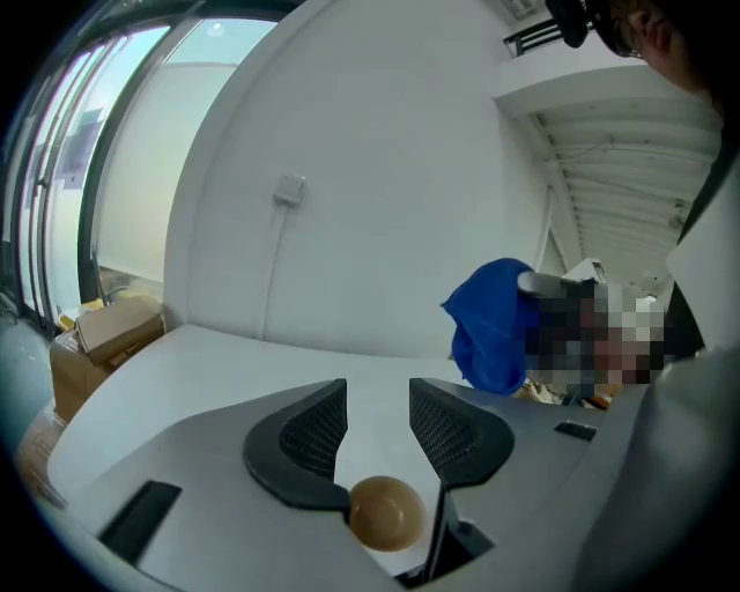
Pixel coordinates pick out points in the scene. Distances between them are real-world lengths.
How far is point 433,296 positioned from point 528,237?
115.2cm

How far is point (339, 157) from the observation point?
0.498 meters

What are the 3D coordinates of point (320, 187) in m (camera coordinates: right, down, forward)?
(-0.175, -0.356, 0.512)

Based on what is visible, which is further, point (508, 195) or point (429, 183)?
point (508, 195)

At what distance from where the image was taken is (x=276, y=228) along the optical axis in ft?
1.635

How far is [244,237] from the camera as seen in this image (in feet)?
1.517

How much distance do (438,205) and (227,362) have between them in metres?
0.968

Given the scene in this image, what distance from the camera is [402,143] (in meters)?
0.555

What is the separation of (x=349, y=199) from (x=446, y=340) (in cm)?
90.5

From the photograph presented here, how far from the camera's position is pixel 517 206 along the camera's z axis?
0.954 meters

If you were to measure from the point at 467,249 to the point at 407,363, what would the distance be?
0.658 metres

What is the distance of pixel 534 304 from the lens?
145 millimetres

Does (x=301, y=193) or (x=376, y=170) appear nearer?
(x=301, y=193)

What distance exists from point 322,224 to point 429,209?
1.492 feet

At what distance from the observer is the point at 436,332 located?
0.923 m

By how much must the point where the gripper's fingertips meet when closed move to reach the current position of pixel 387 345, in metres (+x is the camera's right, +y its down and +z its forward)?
(0.059, 0.183, 0.696)

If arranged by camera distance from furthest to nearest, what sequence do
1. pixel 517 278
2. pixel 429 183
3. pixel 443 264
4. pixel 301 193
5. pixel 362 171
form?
pixel 443 264
pixel 429 183
pixel 362 171
pixel 301 193
pixel 517 278

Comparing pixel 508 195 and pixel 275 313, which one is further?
pixel 508 195

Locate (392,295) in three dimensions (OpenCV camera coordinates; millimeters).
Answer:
(80, 0, 739)

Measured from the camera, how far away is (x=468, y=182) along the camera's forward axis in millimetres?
728

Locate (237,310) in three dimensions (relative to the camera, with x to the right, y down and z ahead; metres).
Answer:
(-0.468, 0.052, 0.512)

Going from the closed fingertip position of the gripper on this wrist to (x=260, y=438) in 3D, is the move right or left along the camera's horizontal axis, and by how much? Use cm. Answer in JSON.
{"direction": "left", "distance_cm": 4.2}

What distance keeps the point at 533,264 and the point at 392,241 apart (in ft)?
5.093

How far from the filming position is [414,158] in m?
0.593

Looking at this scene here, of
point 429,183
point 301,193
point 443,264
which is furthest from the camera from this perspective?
point 443,264

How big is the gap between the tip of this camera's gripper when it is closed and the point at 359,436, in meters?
0.366

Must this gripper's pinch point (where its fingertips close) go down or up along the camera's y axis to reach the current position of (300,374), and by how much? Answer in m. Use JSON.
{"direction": "down", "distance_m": 0.182}
